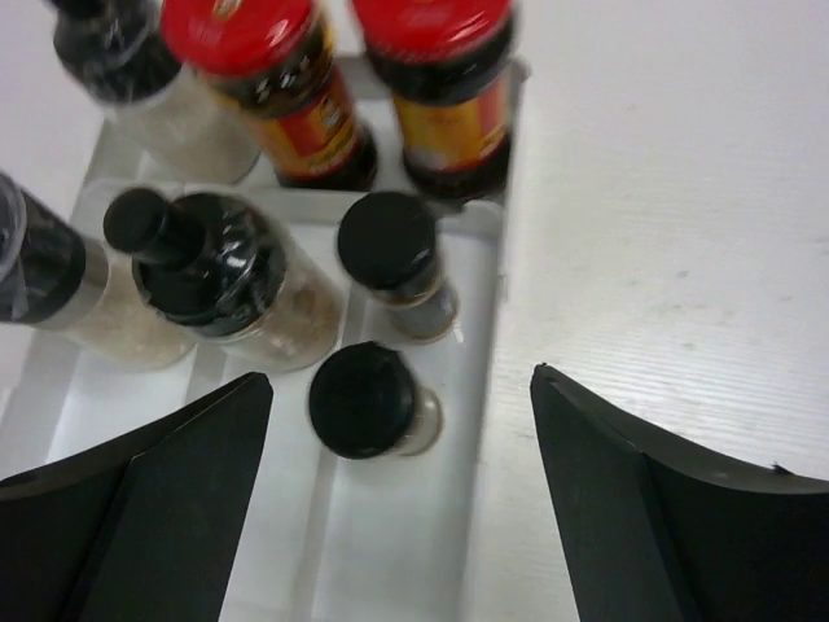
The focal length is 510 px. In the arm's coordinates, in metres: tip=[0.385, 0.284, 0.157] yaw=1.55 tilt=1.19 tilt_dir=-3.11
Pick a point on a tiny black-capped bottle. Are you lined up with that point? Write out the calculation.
Tiny black-capped bottle: pixel (365, 399)
Going straight down, the gripper lands at: (417, 398)
Gap right in the image ≈ -0.018 m
Gap up in the image ≈ 0.000 m
Image right, in the arm's axes = (cos(yaw), sin(yaw)) = (cos(1.55), sin(1.55)) = (0.021, 1.000)
Image up, in the arm's axes = (-sin(yaw), cos(yaw)) = (-1.000, 0.021)
Move = gap right × image right + gap up × image up = -0.018 × (0.021, 1.000) + 0.000 × (-1.000, 0.021) = (0.000, -0.018) m
Goal = tip + move = (0.385, 0.284) + (0.000, -0.018) = (0.385, 0.266) m
Distance to move = √(0.000² + (-0.018)²) = 0.018 m
Lined up (within 0.02 m)? 0.018 < 0.02, so yes
